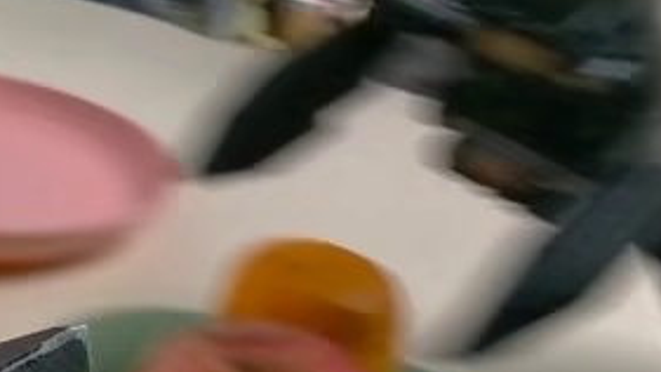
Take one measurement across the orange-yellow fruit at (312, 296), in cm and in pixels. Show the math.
True size ≈ 6.2 cm
Edges: (241, 261), (403, 341)
Apparent size = √((403 − 241)² + (341 − 261)²) = 181 px
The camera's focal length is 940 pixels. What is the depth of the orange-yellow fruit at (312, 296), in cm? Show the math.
Distance = focal length × true size / apparent size = 940 × 6.2 / 181 = 32.2 cm
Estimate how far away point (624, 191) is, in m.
0.213
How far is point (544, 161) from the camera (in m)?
0.241
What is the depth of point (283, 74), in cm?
25.5
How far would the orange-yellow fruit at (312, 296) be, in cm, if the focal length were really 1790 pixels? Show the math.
Distance = focal length × true size / apparent size = 1790 × 6.2 / 181 = 61.3 cm
